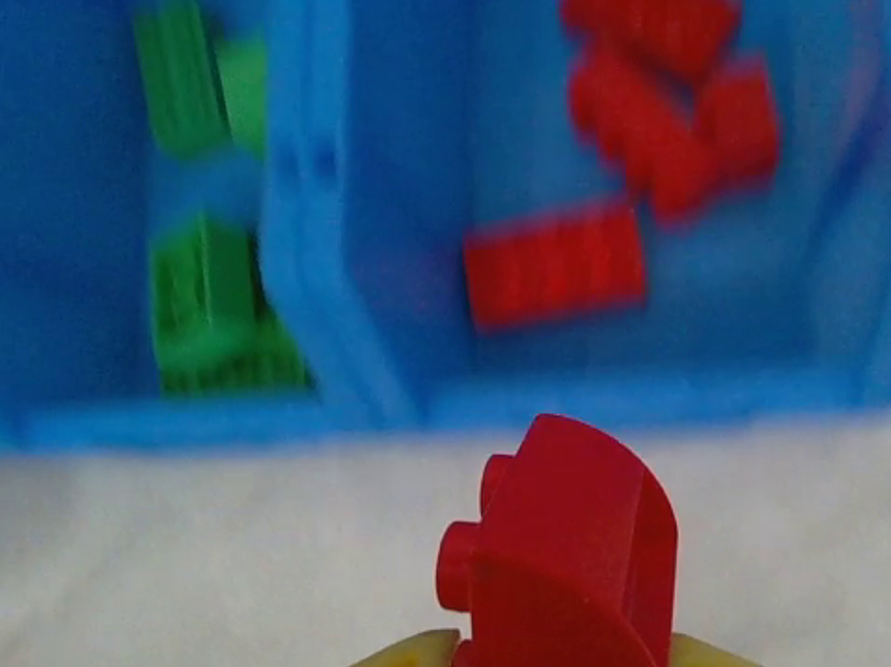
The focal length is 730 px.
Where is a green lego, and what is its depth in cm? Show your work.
Pixel: (176, 62)
Edges: (165, 5), (196, 155)
Apparent size = √((196 - 165)² + (155 - 5)²) = 153 px
Physical size ≈ 6.8 cm
Distance from the camera = focal length × physical size / apparent size = 730 × 6.8 / 153 = 32.4 cm
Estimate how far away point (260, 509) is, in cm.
29.9
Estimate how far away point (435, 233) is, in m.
0.250
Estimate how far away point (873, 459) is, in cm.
25.5
